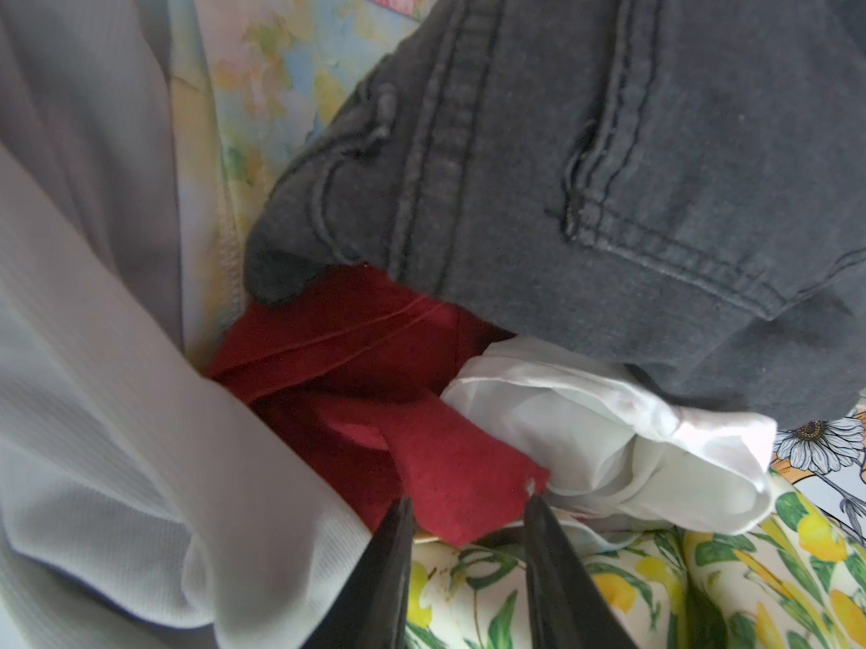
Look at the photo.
On screen, is the dark charcoal garment at 638,168 positioned down or up compared with the lemon-print cloth at 751,590?
Answer:
Up
Is the lemon-print cloth at 751,590 to be moved right or left in the image to line up with the gripper, which stays still?
Answer:
Left
Is the dark charcoal garment at 638,168 located left or right of the gripper in the camera view?
Answer:
Right
